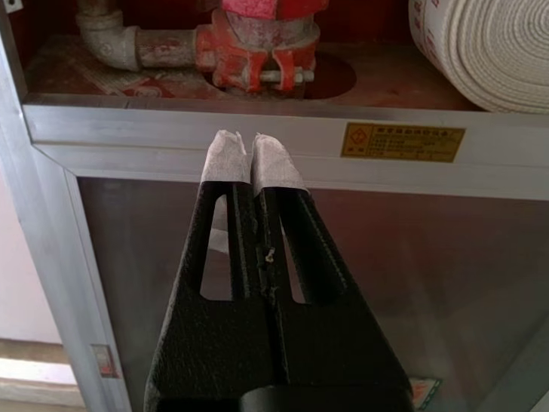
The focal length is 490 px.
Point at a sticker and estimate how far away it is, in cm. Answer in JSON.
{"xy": [376, 140], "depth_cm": 40.0}
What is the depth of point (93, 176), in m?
0.459
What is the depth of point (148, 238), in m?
0.506
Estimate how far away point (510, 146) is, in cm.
39.1
